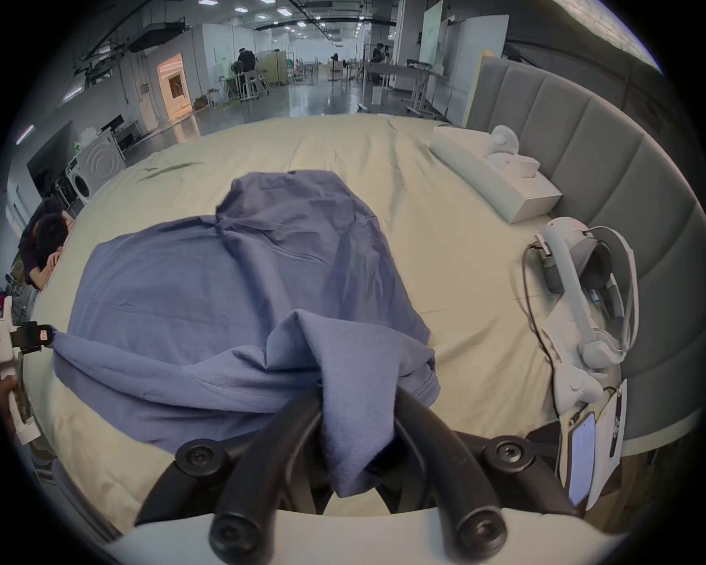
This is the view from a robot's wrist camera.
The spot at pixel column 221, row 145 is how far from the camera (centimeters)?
around 45.0 cm
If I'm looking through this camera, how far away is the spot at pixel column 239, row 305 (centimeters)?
around 20.3 cm
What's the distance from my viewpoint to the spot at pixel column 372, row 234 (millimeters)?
around 258 mm
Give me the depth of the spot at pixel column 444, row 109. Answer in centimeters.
around 229.3 cm
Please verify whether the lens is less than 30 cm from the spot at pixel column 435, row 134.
no
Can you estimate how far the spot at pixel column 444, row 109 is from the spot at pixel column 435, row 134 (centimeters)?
around 322.9 cm
